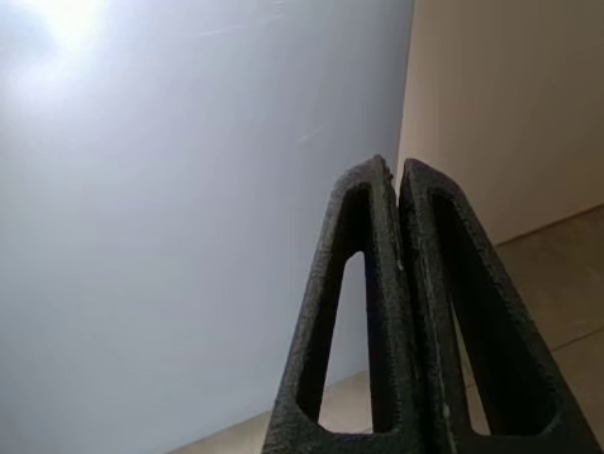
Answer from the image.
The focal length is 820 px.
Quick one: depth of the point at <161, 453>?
44.2 inches
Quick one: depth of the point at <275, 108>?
30.8 inches
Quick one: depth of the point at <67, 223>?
30.2 inches
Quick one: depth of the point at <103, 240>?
31.5 inches
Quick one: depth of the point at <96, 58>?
26.3 inches
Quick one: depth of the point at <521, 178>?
45.3 inches
